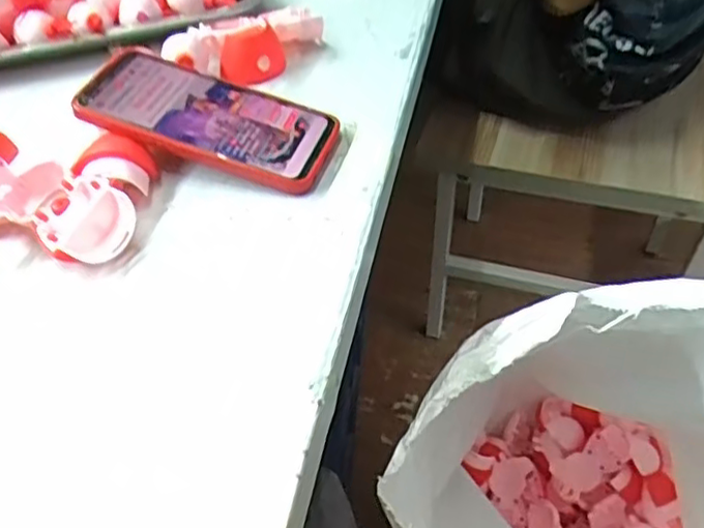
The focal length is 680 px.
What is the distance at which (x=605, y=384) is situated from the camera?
2.316 feet

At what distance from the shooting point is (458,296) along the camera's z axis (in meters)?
1.237

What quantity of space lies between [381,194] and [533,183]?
51.8 centimetres

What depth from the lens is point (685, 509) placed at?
801mm

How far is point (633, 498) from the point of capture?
83.0 centimetres

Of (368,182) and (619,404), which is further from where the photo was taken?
(619,404)

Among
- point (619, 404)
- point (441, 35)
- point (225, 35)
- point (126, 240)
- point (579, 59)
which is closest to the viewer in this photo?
point (126, 240)

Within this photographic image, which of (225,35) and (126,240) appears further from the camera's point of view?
(225,35)

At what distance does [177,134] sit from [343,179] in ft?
0.358

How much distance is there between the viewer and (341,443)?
947 mm

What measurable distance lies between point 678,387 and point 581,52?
38.8 centimetres

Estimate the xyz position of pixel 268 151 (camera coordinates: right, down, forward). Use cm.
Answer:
(-5.3, -7.2, 43.3)

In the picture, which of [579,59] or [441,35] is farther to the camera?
[441,35]

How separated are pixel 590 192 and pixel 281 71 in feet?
1.632

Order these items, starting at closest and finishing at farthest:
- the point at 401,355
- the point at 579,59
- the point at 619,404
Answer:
the point at 619,404, the point at 579,59, the point at 401,355

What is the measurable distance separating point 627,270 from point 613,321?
1.031m

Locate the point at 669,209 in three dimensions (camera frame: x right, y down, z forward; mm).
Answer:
(403, -69, 859)

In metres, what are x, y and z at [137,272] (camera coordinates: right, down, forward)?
(-0.123, 0.005, 0.388)

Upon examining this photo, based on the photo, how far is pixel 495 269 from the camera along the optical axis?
1057mm

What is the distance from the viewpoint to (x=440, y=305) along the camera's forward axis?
1.186m

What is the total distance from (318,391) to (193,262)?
117mm

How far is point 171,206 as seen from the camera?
1.401 ft

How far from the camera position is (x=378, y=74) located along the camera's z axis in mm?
532
